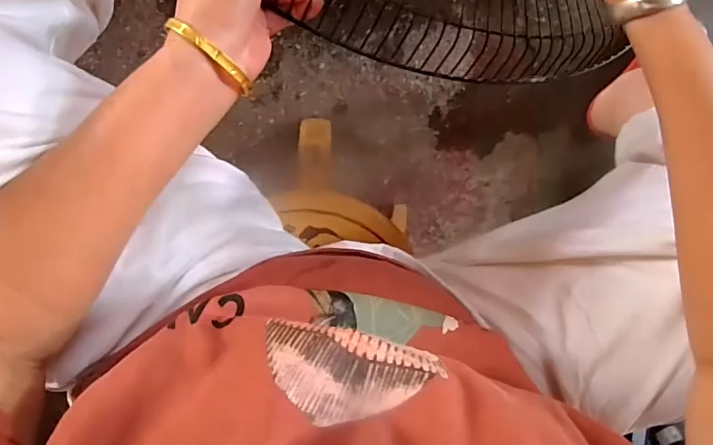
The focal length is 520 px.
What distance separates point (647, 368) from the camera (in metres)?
0.317

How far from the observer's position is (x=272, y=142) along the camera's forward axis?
708mm

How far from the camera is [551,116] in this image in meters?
0.688

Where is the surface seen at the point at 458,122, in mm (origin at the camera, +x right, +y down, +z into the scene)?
(141, -138, 699)

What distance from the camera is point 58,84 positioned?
296 mm

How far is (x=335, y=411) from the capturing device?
21.6cm

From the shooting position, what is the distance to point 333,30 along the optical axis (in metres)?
0.647

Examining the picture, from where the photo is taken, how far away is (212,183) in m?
0.398

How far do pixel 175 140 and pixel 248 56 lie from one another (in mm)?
63

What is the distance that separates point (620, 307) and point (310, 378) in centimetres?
24.4

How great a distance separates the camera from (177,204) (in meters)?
0.351

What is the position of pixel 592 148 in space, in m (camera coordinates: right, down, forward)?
(0.353, -0.111, 0.712)

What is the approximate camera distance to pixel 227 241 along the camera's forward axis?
39.2 centimetres

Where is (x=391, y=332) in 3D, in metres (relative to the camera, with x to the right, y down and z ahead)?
(0.021, 0.063, 0.295)
